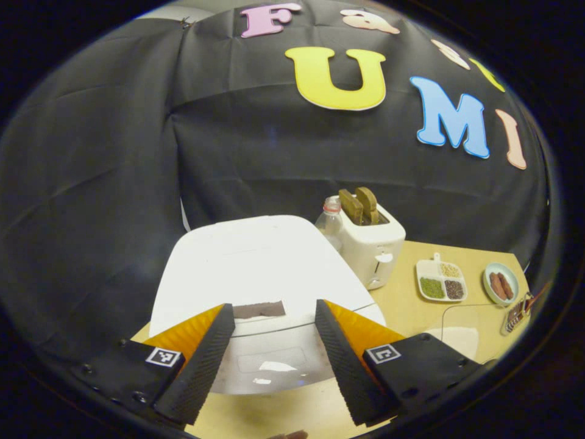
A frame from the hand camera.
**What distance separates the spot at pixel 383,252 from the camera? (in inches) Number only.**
14.8

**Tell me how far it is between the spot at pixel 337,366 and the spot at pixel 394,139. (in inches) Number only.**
27.8

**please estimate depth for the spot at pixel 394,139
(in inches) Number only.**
21.9

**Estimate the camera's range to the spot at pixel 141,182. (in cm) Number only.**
58.5

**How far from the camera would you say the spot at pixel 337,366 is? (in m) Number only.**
0.082

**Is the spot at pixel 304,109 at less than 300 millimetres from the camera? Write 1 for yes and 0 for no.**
0

